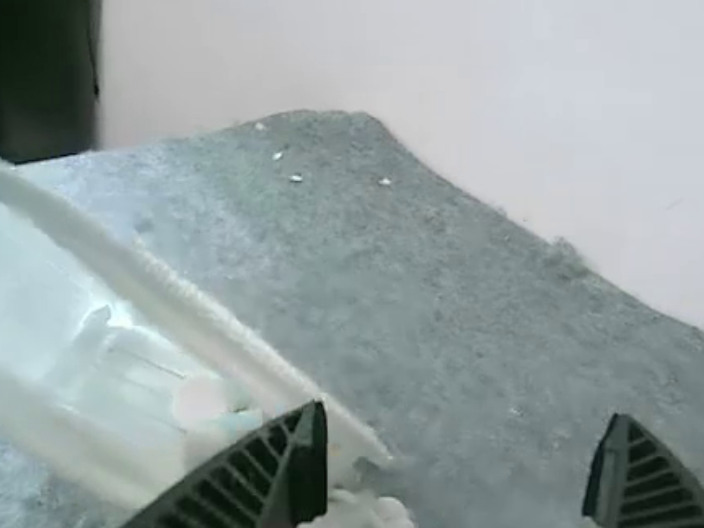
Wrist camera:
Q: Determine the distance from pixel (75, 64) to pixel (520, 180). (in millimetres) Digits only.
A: 833
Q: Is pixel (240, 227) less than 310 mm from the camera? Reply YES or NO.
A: NO
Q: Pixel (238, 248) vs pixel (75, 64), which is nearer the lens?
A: pixel (238, 248)
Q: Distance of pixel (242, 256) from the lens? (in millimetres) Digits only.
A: 455
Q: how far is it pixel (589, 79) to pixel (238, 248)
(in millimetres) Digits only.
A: 241
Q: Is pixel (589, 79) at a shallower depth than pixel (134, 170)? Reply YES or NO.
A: YES
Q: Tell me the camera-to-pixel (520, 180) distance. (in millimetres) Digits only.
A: 513
